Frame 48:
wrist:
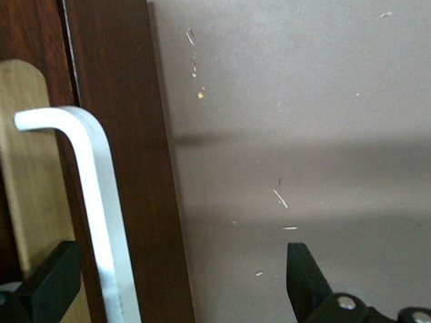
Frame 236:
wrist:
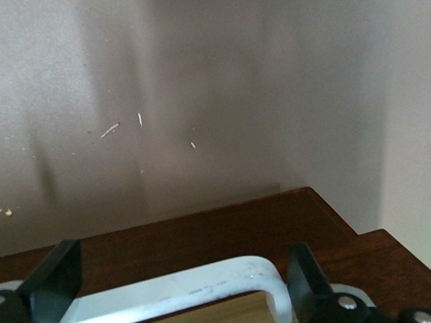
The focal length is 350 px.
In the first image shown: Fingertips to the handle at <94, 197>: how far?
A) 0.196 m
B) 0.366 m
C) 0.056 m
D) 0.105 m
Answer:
C)
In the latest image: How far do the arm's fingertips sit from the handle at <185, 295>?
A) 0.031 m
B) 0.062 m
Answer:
A)
